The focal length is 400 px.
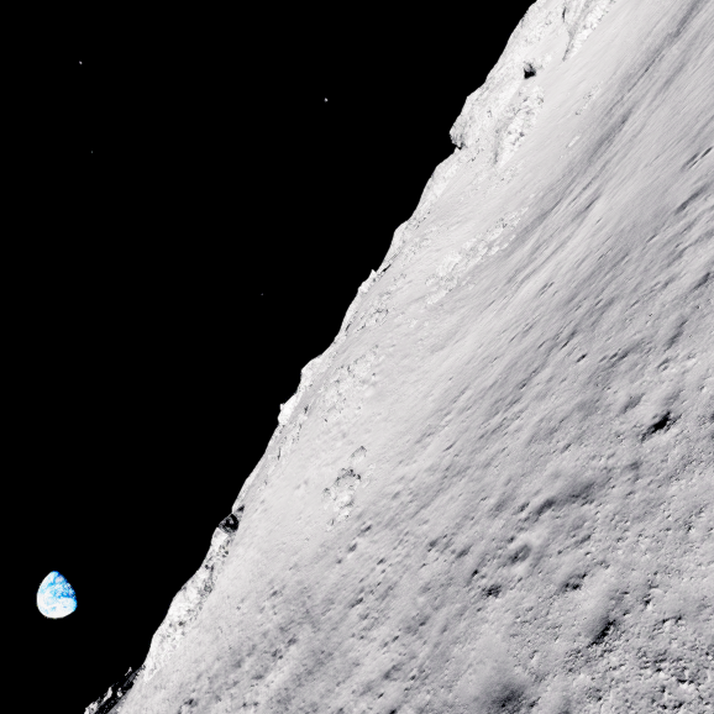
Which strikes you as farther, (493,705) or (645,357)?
(645,357)

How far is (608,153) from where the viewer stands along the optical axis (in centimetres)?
2267

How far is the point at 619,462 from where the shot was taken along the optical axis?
26.1ft

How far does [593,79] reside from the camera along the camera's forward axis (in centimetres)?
3882

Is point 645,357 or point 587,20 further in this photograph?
point 587,20

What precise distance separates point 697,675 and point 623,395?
18.9 ft

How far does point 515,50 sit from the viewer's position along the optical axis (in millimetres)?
61105

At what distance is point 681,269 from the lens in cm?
1028

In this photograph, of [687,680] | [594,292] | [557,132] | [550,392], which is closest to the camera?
[687,680]

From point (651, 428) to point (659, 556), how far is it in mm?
2752

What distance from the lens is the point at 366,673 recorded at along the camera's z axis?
1133 cm

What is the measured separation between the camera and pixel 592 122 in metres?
31.8

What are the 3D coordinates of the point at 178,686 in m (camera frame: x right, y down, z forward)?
(-12.04, 22.34, 26.52)

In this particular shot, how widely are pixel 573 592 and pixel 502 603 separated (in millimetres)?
1923

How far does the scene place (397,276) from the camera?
45.4m

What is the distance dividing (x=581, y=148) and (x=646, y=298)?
82.2 ft

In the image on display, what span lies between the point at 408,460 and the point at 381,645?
9.05 metres

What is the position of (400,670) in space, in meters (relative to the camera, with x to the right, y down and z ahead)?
(1.16, 8.17, 10.07)

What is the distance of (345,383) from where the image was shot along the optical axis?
34.7m

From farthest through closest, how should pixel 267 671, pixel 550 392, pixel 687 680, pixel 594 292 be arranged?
pixel 267 671 > pixel 594 292 > pixel 550 392 > pixel 687 680

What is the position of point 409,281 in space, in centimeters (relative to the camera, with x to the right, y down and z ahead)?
(560, -793, 4157)

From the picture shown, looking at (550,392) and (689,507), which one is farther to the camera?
(550,392)

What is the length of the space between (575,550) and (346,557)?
43.3 ft
